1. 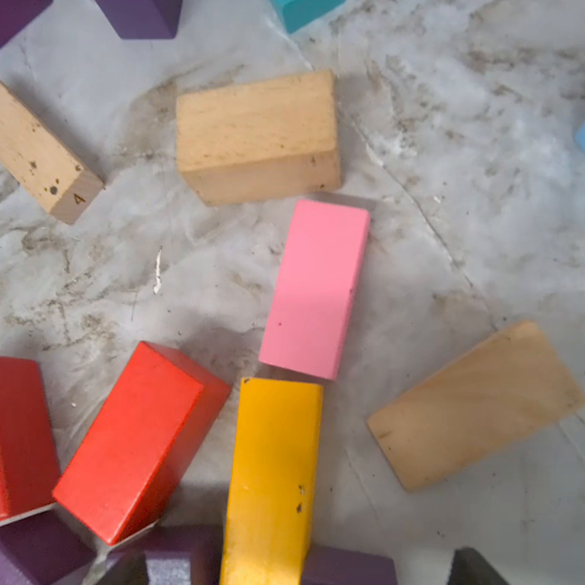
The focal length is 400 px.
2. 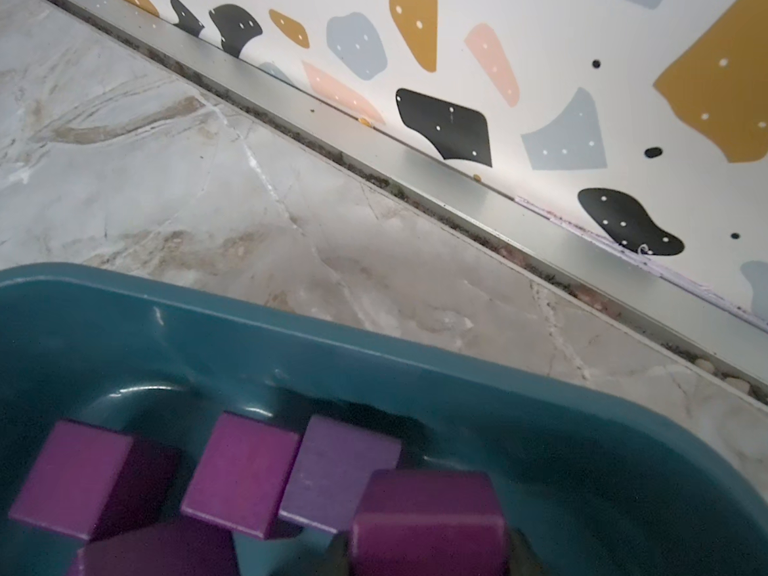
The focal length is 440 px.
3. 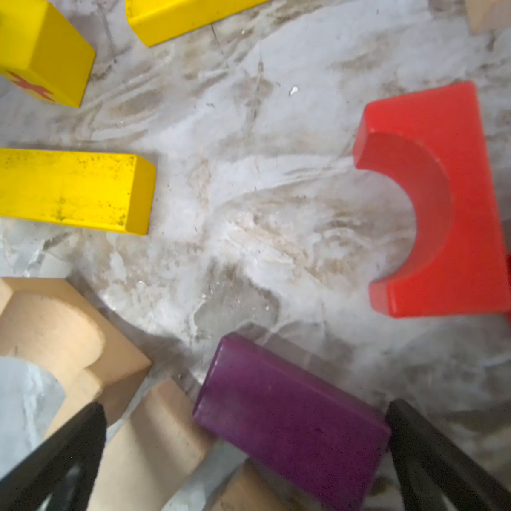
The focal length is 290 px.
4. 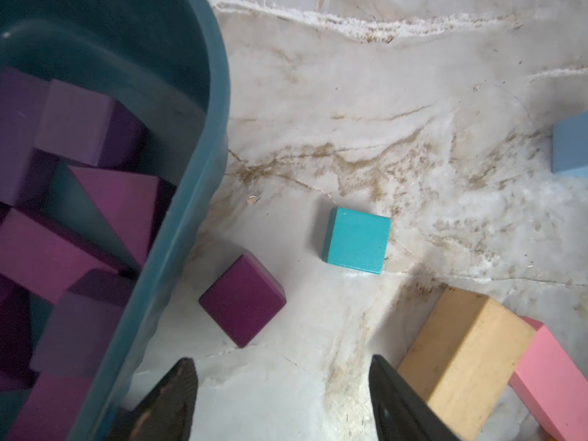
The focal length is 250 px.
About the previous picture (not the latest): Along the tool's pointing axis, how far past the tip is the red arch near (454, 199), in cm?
about 1.0 cm
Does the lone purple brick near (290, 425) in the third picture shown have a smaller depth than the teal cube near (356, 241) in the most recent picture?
yep
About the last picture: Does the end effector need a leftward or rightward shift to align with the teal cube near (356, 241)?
right
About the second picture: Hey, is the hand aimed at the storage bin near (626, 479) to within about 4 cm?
nope
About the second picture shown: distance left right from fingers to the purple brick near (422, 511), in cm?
0.2 cm left
